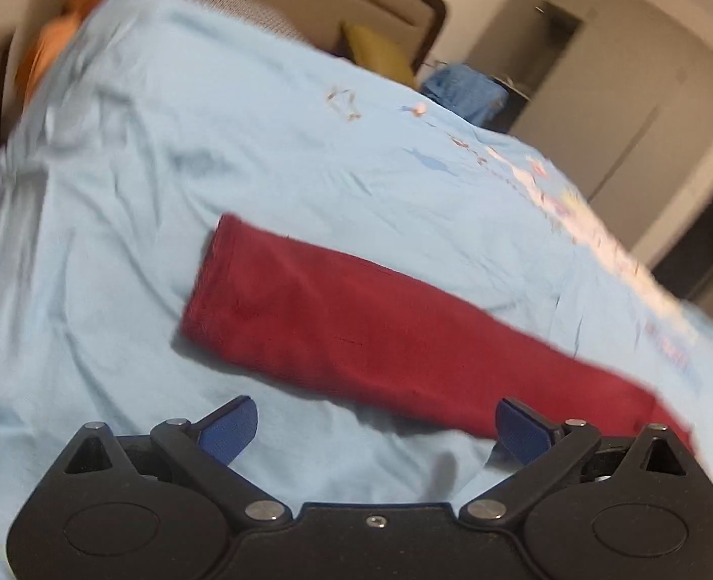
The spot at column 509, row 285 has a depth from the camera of 0.355 m.
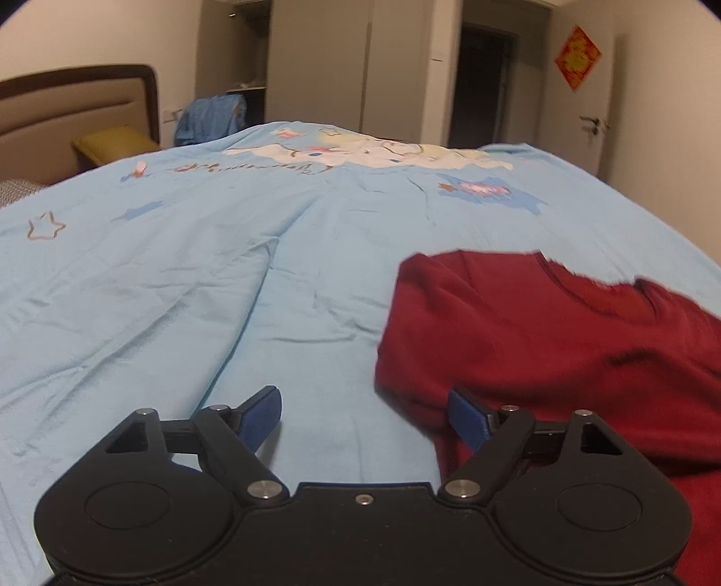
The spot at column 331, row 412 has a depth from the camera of 0.176 m.
